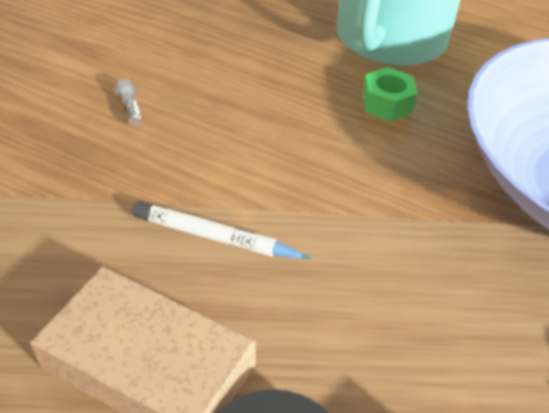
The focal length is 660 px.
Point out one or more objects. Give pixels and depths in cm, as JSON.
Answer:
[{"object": "bolt", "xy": [128, 99], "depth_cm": 42.4}, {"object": "nut", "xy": [385, 101], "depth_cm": 42.7}, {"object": "box", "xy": [145, 356], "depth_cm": 28.5}, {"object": "pen", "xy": [213, 231], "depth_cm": 35.4}]

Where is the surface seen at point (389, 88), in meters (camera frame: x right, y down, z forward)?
(0.079, -0.081, 0.451)

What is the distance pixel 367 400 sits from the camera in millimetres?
298

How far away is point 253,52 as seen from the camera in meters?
0.483

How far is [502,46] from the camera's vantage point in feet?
1.652

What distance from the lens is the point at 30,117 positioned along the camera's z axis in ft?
1.390

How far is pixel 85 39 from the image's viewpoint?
48.4 centimetres

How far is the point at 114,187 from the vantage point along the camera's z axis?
38.5 centimetres

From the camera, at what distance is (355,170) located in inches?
15.84

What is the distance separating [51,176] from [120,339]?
138 mm

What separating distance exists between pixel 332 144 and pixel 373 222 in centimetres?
6.9

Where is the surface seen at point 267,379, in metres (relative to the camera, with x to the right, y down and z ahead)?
(-0.003, 0.080, 0.304)

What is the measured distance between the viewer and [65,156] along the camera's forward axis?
401mm
